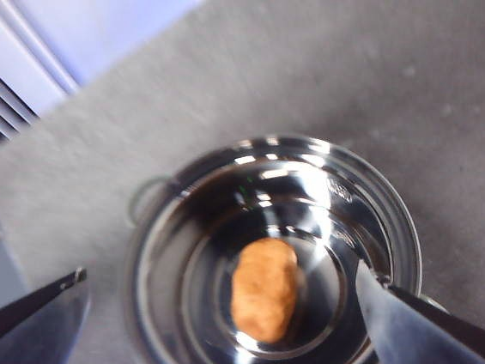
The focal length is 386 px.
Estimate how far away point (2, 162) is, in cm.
65.7
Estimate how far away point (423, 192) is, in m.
0.44
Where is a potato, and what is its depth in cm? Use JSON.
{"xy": [264, 289], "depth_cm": 32.5}
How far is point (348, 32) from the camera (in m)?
0.60
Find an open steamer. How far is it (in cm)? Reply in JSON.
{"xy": [194, 215], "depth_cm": 38.7}
